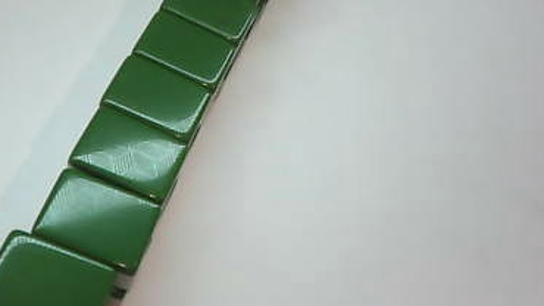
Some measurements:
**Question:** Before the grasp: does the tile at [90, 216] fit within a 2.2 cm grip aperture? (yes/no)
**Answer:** no

